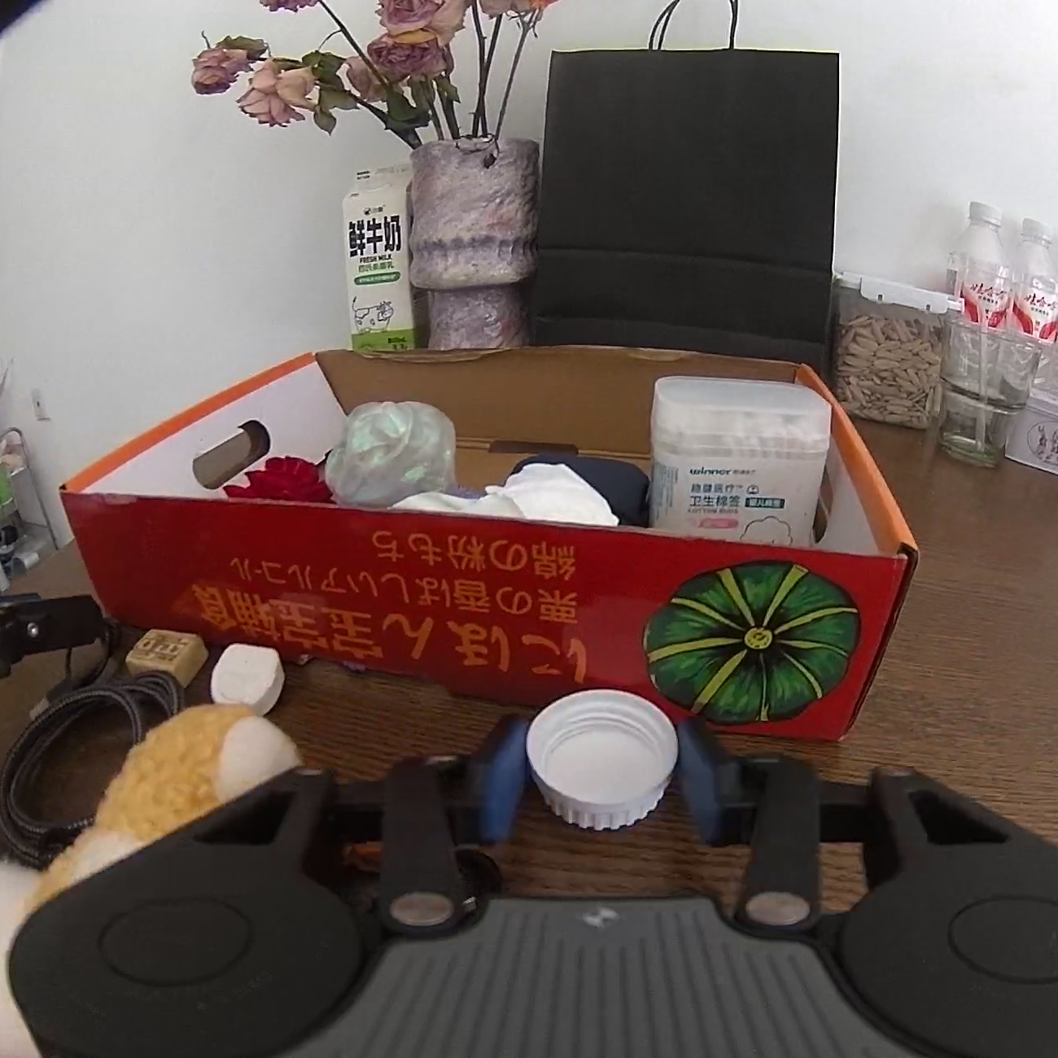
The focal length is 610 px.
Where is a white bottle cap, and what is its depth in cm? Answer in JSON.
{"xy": [603, 751], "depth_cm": 14.1}
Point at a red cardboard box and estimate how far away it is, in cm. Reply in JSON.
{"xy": [762, 640], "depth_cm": 16.0}
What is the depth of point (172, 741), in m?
0.105
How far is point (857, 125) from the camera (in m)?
0.416
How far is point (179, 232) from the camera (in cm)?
64.0
